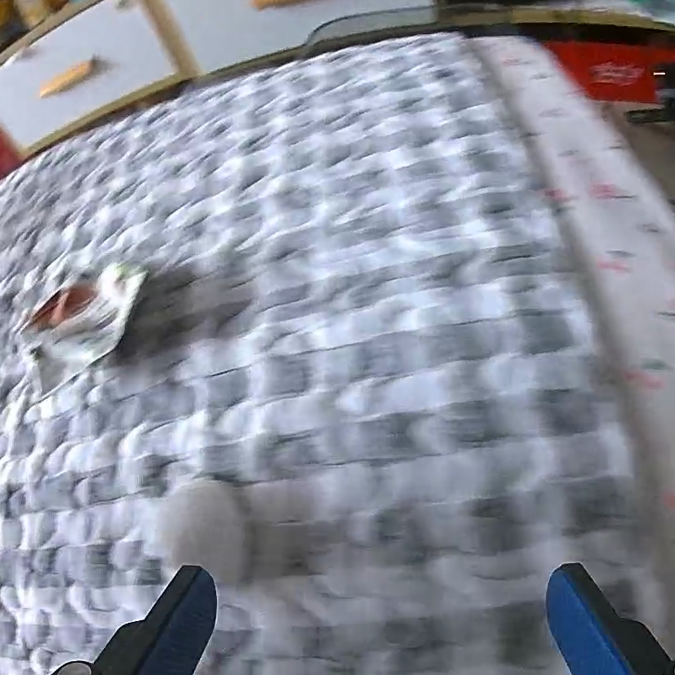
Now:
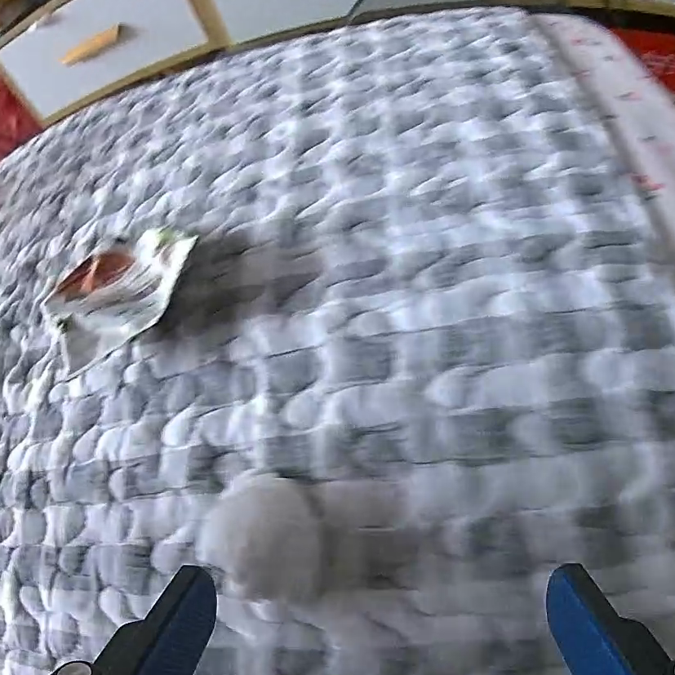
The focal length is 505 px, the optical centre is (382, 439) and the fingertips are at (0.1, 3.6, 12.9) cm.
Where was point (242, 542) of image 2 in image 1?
[179, 537]
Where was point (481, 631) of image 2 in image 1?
[384, 612]
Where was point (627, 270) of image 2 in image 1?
[530, 280]
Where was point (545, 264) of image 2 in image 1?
[451, 281]
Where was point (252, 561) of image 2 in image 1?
[186, 553]
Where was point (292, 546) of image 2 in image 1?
[222, 539]
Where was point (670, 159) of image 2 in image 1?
[588, 171]
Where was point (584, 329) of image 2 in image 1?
[483, 337]
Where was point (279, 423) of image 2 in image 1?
[215, 434]
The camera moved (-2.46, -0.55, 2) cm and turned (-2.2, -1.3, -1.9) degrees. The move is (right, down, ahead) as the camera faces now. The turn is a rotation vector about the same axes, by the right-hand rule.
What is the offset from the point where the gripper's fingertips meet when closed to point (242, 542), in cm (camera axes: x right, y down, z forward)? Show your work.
In image 1: (179, 537)
Lens distortion: too large to triangulate
Estimated depth ~ 13.1 cm
Right of the camera ~ -3.8 cm
Down from the camera ~ 2.8 cm
From the fingertips = (right, down, depth) - fingertips = (-3.8, 2.8, 13.1) - (0.1, 3.6, 12.9) = (-3.9, -0.8, 0.2) cm
Between the fingers? maybe
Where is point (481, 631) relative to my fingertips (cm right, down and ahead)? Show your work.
In image 1: (384, 612)
Lens distortion: significant, but it mostly cancels in the depth
Without the rotation = (384, 612) rotated by (2.2, 1.3, 1.9) degrees = (390, 591)
Disparity in x = 390 - 481 = -91 px
Pixels from centre = 390 - 382 = 8 px
Depth = (focal length * move right - pixels from centre * move ahead) / disparity = (505 * (-2.46) - 8 * 2) / (-91) = (-1242.3 - 16) / (-91) = -1258.3 / (-91) = 13.8 cm
Right of the camera ~ 2.9 cm
Down from the camera ~ 5.6 cm
From the fingertips = (right, down, depth) - fingertips = (2.9, 5.6, 13.8) - (0.1, 3.6, 12.9) = (2.8, 2.0, 0.9) cm
Between the fingers? no
